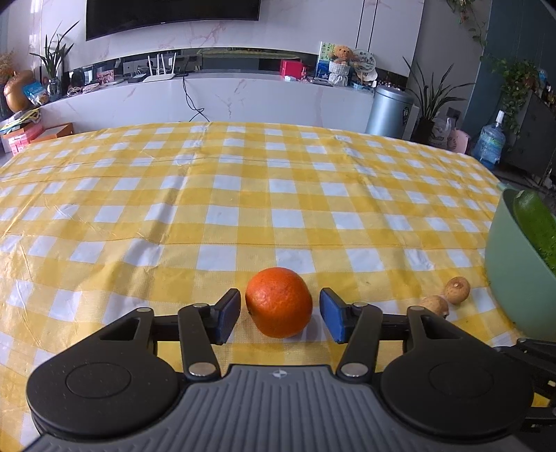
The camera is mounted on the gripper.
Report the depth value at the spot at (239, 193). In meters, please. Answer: 0.274m.
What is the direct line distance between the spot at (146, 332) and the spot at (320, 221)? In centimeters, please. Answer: 20.4cm.
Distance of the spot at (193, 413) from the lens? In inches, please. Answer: 1.7in.
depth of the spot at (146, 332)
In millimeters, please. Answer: 75mm.
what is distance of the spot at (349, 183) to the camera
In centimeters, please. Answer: 31.8cm.
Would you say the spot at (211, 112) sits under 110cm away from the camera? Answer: No.
